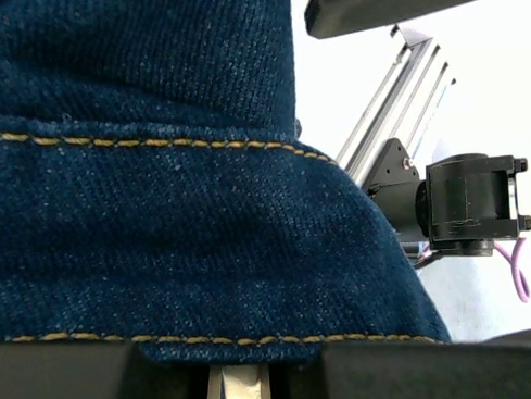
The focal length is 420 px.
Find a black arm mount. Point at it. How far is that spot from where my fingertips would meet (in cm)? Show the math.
Where the fingertips would meet: pixel (243, 266), depth ≈ 14.9 cm
Black arm mount: pixel (460, 210), depth ≈ 35.8 cm
Ahead = object depth - fingertip depth = 35.8 - 14.9 = 20.9 cm
Right of the fingertips ≈ 18.2 cm
Down from the fingertips ≈ -2.0 cm
Straight-line distance = sqrt(ahead^2 + right^2 + down^2) = sqrt(20.9^2 + 18.2^2 + (-2.0)^2) = 27.8 cm
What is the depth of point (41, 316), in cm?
6.8
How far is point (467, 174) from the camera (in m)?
0.355
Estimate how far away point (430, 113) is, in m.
0.585
